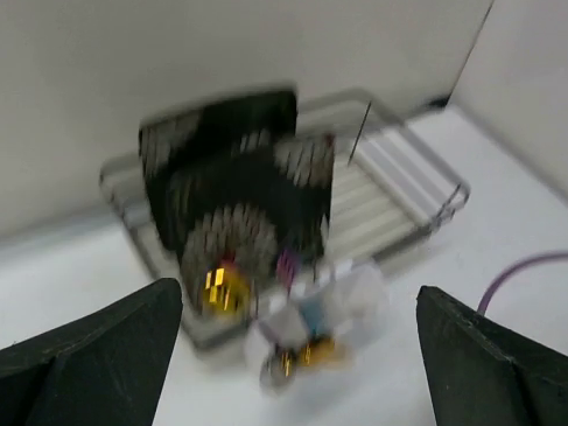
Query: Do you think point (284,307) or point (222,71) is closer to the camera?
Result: point (284,307)
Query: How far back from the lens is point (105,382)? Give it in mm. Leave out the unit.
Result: 99
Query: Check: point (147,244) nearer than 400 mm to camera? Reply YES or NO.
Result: NO
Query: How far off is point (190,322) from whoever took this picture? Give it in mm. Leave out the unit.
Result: 530
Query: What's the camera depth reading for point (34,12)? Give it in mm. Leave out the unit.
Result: 456
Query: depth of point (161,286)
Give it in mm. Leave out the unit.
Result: 138
